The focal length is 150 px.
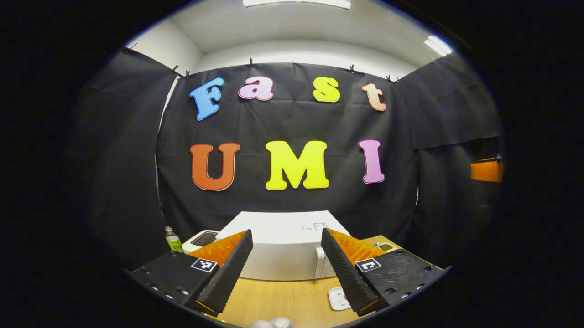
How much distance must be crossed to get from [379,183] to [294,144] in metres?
0.573

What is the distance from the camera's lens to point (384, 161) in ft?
2.501

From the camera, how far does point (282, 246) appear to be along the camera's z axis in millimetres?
328

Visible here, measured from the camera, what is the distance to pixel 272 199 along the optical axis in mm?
727

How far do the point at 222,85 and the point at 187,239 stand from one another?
114.4 cm

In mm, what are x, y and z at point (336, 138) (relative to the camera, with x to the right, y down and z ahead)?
(251, -178, 776)

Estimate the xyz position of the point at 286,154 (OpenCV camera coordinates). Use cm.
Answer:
(-2.3, -7.1, 75.2)

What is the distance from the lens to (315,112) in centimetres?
78.0

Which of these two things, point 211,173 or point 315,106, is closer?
point 211,173

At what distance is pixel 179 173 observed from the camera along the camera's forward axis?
645mm

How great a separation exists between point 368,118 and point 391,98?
0.379 m

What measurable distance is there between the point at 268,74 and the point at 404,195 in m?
1.278

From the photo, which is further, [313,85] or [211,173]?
[313,85]

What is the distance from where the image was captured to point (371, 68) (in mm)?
833

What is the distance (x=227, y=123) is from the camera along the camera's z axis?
2.400 ft

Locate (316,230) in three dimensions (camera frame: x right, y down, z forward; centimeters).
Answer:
(7.6, 21.8, 39.1)

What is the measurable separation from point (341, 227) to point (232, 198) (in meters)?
0.546

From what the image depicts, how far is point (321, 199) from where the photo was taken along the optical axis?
0.742 metres

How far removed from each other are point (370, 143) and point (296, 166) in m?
0.467

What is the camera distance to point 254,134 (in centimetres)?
74.8
